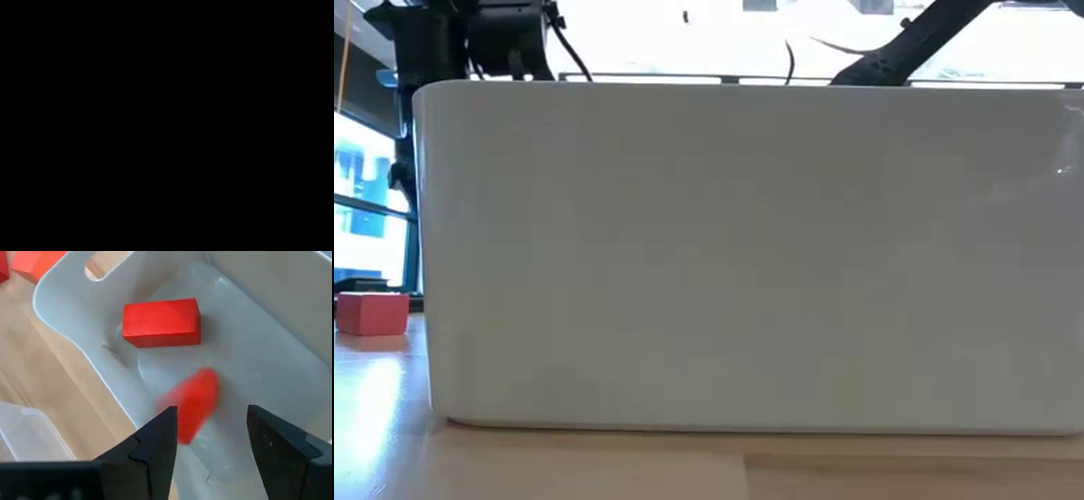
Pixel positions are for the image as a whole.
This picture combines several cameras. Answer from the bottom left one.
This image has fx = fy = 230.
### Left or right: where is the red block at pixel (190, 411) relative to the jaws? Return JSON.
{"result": "left"}

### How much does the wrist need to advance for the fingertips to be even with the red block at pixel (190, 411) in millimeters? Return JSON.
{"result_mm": 51}

